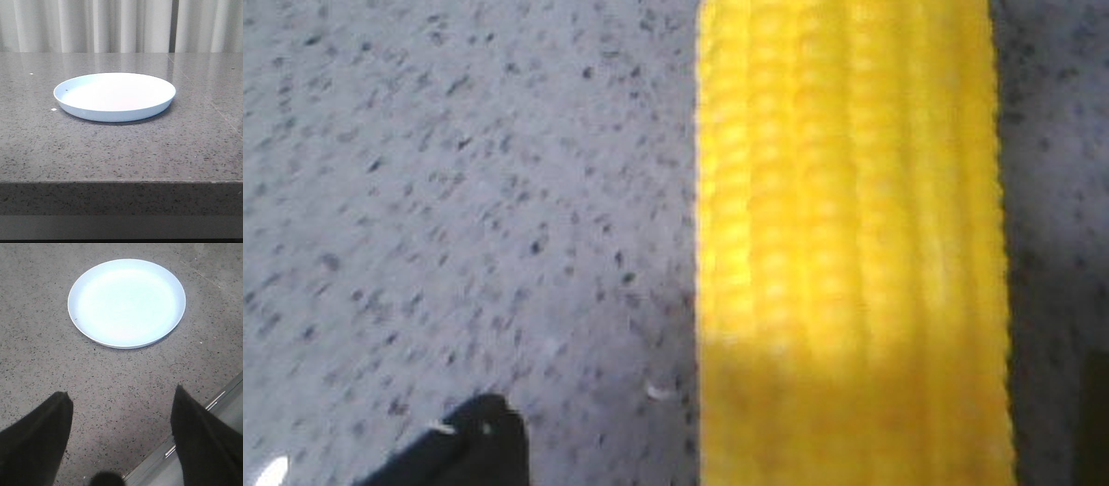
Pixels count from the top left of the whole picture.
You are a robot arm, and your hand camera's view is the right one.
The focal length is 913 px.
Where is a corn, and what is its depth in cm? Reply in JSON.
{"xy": [854, 284], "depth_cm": 13.1}
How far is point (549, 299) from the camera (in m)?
0.17
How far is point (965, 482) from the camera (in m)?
0.13
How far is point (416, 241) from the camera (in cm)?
17.5
